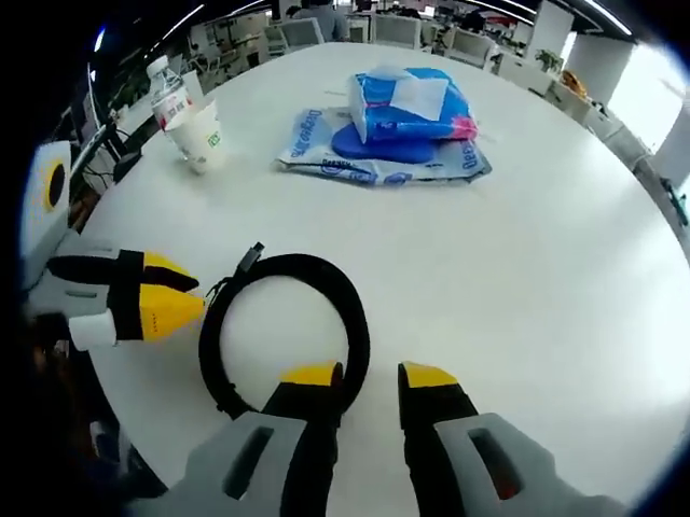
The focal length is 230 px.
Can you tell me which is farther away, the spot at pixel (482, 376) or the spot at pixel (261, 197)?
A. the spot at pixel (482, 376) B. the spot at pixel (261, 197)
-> B.
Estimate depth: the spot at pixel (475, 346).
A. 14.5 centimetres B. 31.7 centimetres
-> A.
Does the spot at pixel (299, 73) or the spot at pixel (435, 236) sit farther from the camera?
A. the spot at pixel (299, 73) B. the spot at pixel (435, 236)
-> A.
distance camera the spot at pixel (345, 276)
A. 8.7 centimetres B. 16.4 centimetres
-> B.
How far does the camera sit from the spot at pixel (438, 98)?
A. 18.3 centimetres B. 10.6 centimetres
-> A.
